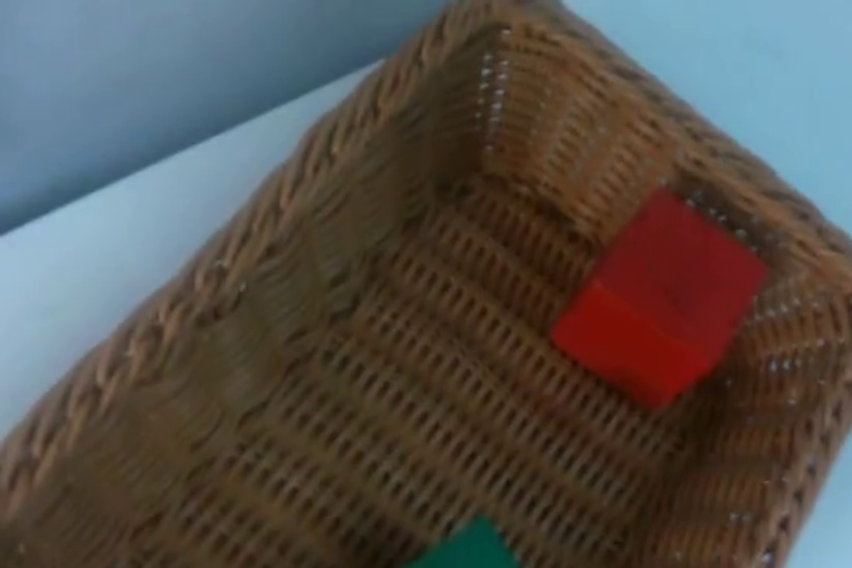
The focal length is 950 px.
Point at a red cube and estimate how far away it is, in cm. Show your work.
Position in the image: (649, 322)
Edges: (610, 381), (718, 227)
Apparent size = sqrt((718 - 610)^2 + (381 - 227)^2) = 188 px
Actual size: about 6.6 cm
Distance from the camera = focal length * actual size / apparent size = 950 * 6.6 / 188 = 33.4 cm
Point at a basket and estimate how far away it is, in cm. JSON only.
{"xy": [346, 387], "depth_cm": 32.6}
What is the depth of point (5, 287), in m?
0.312
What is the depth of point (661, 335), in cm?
31.4
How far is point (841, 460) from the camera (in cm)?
39.6
